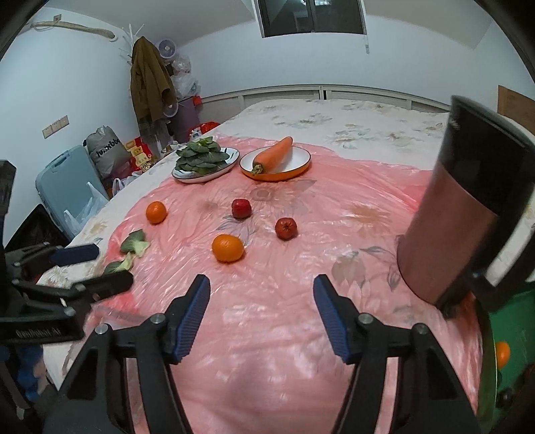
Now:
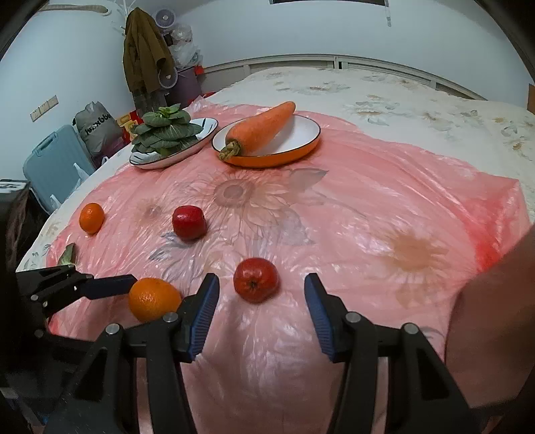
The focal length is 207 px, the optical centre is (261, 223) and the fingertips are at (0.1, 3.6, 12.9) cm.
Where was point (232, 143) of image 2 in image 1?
[258, 165]
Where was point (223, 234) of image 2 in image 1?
[262, 213]
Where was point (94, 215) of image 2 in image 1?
[160, 209]
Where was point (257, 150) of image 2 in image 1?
[273, 170]
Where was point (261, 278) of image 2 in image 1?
[290, 223]
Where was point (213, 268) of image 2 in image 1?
[260, 228]
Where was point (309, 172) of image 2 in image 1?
[305, 181]
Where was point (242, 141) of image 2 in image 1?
[264, 164]
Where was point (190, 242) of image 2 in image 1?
[242, 219]
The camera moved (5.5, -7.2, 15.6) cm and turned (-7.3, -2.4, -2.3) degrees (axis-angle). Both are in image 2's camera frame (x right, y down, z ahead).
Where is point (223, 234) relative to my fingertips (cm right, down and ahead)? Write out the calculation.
Match in image 1: (262, 213)
Lens distortion: small
Without the rotation = (262, 213) rotated by (7.3, 2.4, 2.3) degrees = (272, 186)
Parallax in x = 272 - 223 = 49 px
Pixels from centre = 272 - 261 = 11 px
Depth = (focal length * move right - pixels from centre * move ahead) / parallax = (207 * 5.5 - 11 * 15.6) / 49 = (1138.5 - 171.6) / 49 = 966.9 / 49 = 19.7 cm
Right of the camera = (x - centre x) * depth / focal length = (223 - 261) * 19.7 / 207 = -3.6 cm
Down from the camera = (y - centre y) * depth / focal length = (234 - 223) * 19.7 / 207 = 1.0 cm
Offset = (right, down, depth) - fingertips = (-3.6, 1.0, 19.7) - (0.1, 3.6, 12.9) = (-3.7, -2.6, 6.8) cm
If I closed now, would that point be between the fingertips? no
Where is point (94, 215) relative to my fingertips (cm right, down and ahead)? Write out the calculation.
Match in image 1: (160, 209)
Lens distortion: too large to triangulate
Depth by eye ~ 21.7 cm
Right of the camera ~ -23.4 cm
Down from the camera ~ -1.1 cm
Offset = (right, down, depth) - fingertips = (-23.4, -1.1, 21.7) - (0.1, 3.6, 12.9) = (-23.5, -4.7, 8.8) cm
If I closed now, would that point be between the fingertips? no
